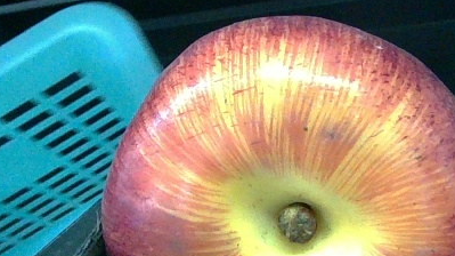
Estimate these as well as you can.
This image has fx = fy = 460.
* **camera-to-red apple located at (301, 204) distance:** 7.6 centimetres.
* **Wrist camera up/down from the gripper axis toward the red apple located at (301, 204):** Up.
